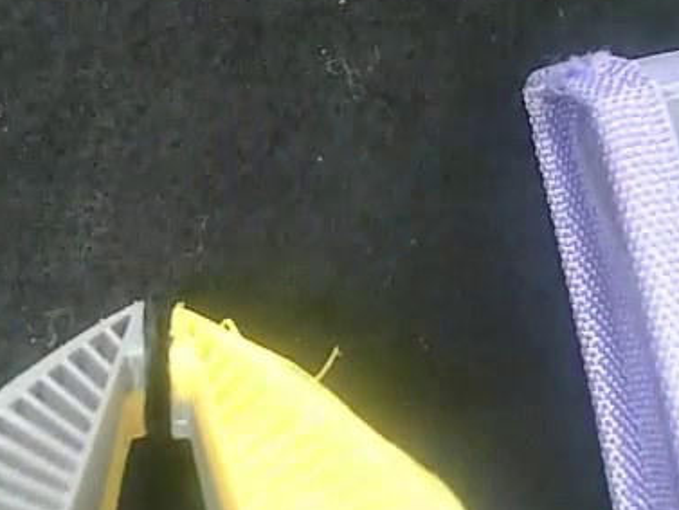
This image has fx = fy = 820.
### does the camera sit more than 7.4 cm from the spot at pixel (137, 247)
Yes.

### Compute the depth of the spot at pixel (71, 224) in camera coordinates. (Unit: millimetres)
Approx. 129 mm.

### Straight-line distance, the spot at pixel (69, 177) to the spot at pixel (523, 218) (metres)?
Approx. 0.077 m.

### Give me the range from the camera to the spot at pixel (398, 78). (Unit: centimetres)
Approx. 14.0 cm.

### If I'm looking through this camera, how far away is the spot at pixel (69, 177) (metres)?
Approx. 0.129 m.

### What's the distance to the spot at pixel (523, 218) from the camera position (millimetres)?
Approx. 145 mm.

